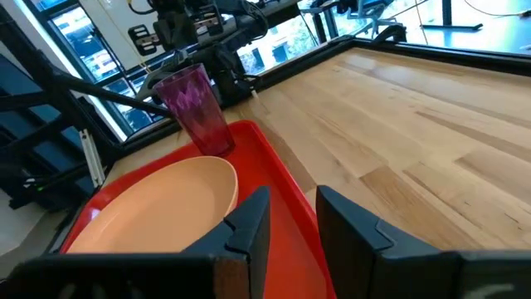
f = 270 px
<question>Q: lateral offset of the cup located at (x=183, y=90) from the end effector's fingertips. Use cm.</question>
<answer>left: 14.9</answer>
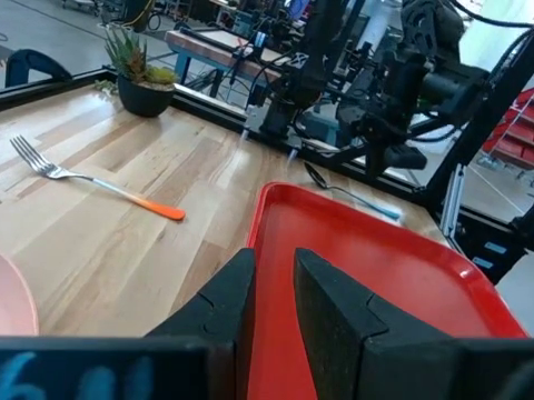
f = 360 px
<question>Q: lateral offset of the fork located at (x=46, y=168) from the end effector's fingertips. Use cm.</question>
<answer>left: 23.9</answer>
